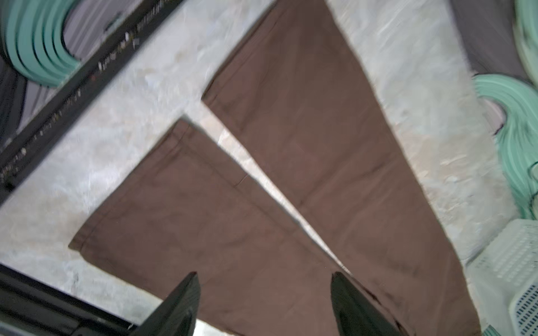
Q: To get to the cloth at x=189, y=216 in this view, which way must the fabric at x=288, y=93 slide, left or right?
A: left
Q: Moving the gripper 42 centimeters ahead, are its fingertips left short of the fabric at x=288, y=93? Yes or no?
A: no
Q: Which way, up or down in the image, would the cloth at x=189, y=216 have to slide to end up at the fabric at x=288, y=93?
A: up
